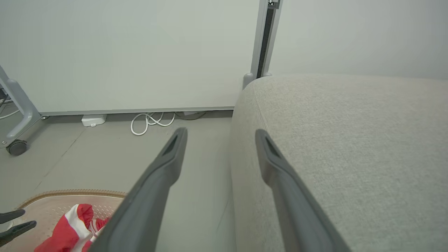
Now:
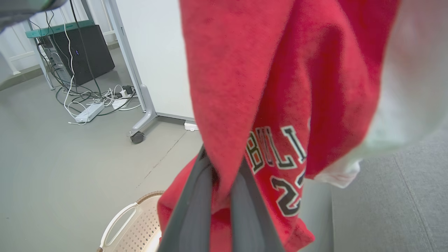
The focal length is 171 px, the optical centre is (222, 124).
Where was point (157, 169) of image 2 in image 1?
[50, 177]
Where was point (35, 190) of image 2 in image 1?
out of view
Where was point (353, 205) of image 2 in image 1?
[235, 146]
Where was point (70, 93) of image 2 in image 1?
out of view
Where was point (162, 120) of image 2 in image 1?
[52, 121]
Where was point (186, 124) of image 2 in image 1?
[84, 119]
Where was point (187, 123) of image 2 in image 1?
[86, 119]
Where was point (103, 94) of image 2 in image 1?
out of view
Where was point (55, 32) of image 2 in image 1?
out of view
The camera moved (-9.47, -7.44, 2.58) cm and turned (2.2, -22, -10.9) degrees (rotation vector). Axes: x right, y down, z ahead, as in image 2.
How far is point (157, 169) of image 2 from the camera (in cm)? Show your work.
Same point in image 1: (50, 177)
Lens distortion: too large to triangulate
Estimated depth ≈ 71.0 cm
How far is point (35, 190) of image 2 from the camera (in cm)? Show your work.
Same point in image 1: out of view, so can't triangulate
Estimated depth ≈ 66.2 cm
